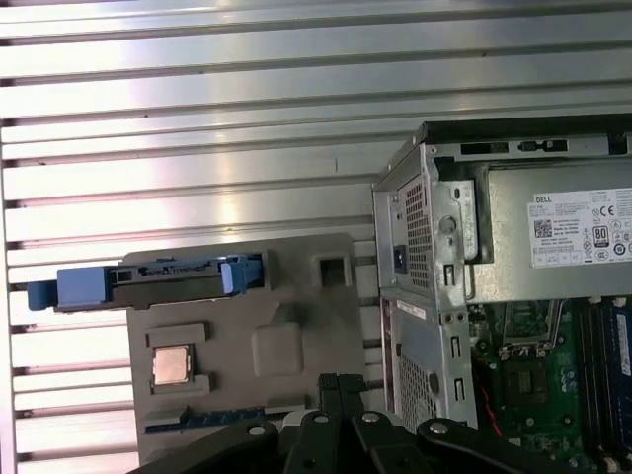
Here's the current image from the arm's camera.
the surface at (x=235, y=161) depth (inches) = 15.0
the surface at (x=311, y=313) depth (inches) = 14.6
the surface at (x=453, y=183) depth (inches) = 8.3
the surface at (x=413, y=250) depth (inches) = 11.9
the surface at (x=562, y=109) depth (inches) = 15.4
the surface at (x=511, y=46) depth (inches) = 15.5
